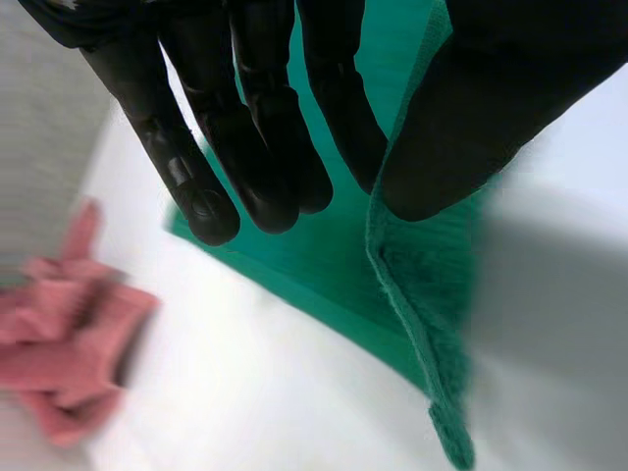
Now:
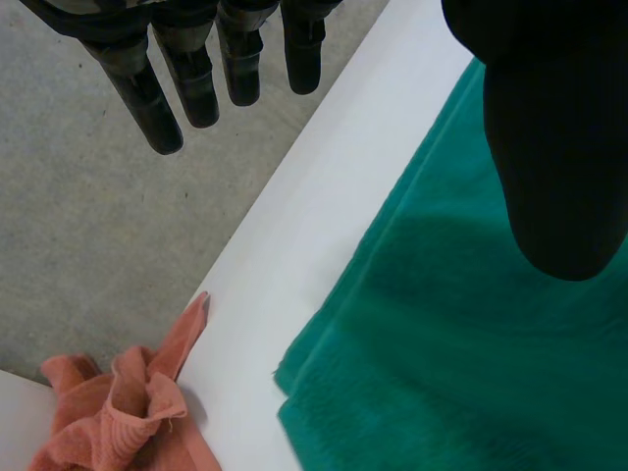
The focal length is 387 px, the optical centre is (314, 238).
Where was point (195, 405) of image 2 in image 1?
[117, 273]
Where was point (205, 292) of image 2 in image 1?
[91, 196]
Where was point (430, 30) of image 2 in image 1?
out of view
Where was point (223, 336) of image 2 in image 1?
[122, 220]
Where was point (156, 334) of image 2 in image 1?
[51, 247]
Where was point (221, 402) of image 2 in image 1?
[136, 261]
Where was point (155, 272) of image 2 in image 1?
[31, 190]
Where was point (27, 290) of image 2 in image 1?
out of view
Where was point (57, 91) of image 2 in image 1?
out of view
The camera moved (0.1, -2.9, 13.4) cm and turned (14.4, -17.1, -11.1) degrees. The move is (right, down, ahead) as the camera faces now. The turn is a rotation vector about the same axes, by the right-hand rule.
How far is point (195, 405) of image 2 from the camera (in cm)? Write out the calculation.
Match in image 1: (117, 273)
Lens distortion: small
With the camera's turn undone = (117, 273) rotated by (-14.4, 17.1, 11.1) degrees = (230, 340)
Parallax in y = 340 − 405 = -65 px
Pixels from centre = 340 − 238 = 102 px
Depth = (focal length × move down − pixels from centre × move ahead) / parallax = (387 × (-2.9) − 102 × 13.4) / (-65) = (-1122.3 − 1366.8) / (-65) = -2489.1 / (-65) = 38.3 cm
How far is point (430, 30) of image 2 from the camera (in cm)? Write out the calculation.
Match in image 1: out of view, so can't triangulate
Depth ≈ 43.5 cm
